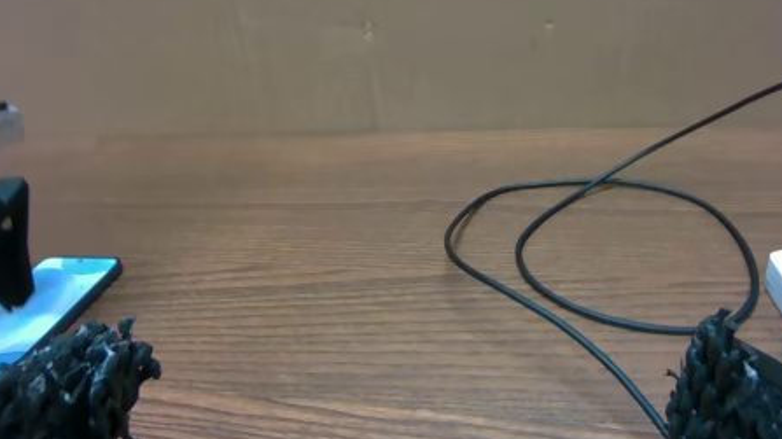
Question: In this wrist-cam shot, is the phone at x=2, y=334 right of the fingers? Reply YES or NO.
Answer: NO.

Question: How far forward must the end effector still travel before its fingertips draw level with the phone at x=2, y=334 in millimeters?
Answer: 223 millimeters.

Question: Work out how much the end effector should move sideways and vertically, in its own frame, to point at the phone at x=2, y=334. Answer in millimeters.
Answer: Left: 281 millimeters, down: 206 millimeters.

